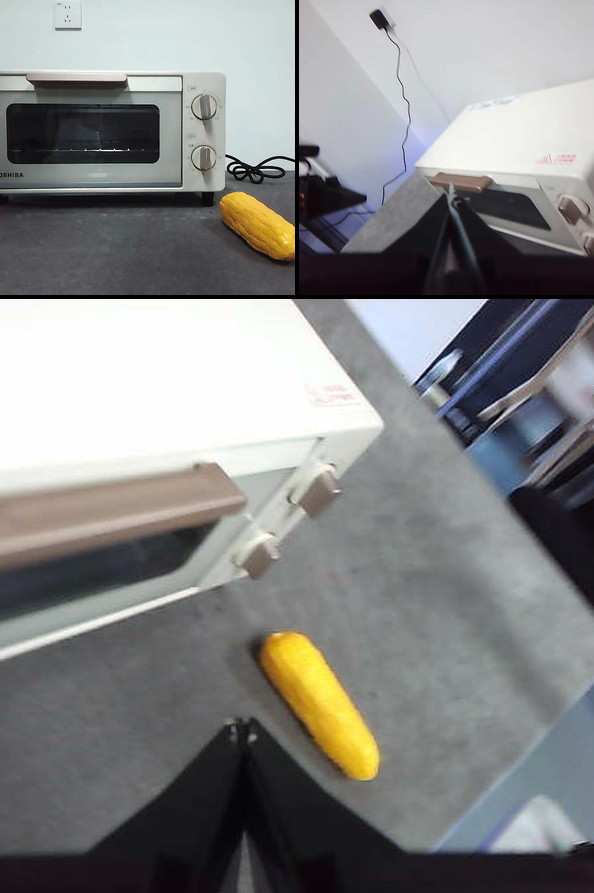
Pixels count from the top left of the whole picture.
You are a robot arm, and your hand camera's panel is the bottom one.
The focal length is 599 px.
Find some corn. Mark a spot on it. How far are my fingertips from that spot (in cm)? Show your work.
Where the fingertips would meet: at (247, 761), depth ≈ 12.3 cm
Corn: at (319, 705), depth ≈ 47.2 cm
Ahead = object depth − fingertip depth = 47.2 − 12.3 = 34.9 cm
Right of the fingertips ≈ 5.9 cm
Down from the fingertips ≈ 4.0 cm
Distance = √(ahead² + right² + down²) = √(34.9² + 5.9² + 4.0²) = 35.6 cm
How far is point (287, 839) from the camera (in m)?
0.081
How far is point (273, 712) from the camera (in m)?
0.485
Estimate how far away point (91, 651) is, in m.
0.429
